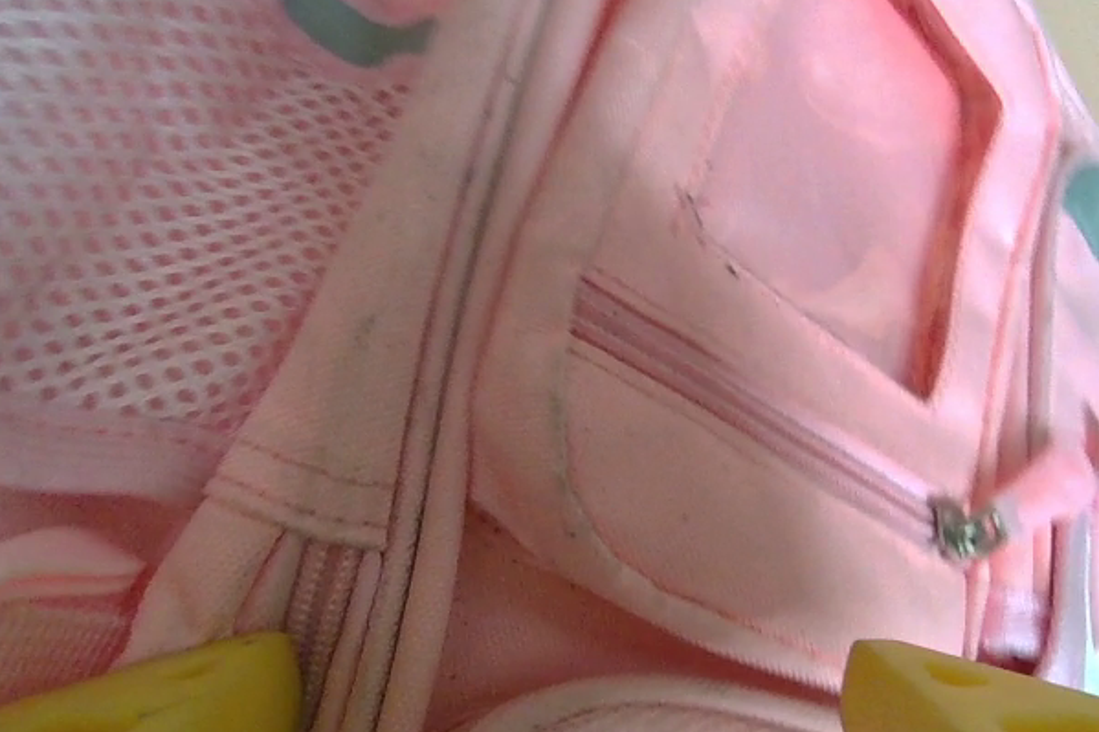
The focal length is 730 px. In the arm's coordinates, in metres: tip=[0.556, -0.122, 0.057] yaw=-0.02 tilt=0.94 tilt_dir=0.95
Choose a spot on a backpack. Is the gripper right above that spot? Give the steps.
Backpack: pixel (767, 332)
Spot straight below the gripper: (506, 667)
Error right in the picture ≈ 0.035 m
Error up in the picture ≈ 0.053 m
Picture right, in the arm's axes = (cos(yaw), sin(yaw)) = (cos(-0.02), sin(-0.02)) = (1.000, -0.020)
Picture up, in the arm's axes = (-sin(yaw), cos(yaw)) = (0.020, 1.000)
Move = error right × picture right + error up × picture up = 0.035 × (1.000, -0.020) + 0.053 × (0.020, 1.000) = (0.036, 0.052) m
Target = tip + move = (0.556, -0.122) + (0.036, 0.052) = (0.592, -0.070) m
Distance to move = √(0.036² + 0.052²) = 0.063 m
Lined up (within 0.02 m)? 0.063 ≥ 0.02, so no
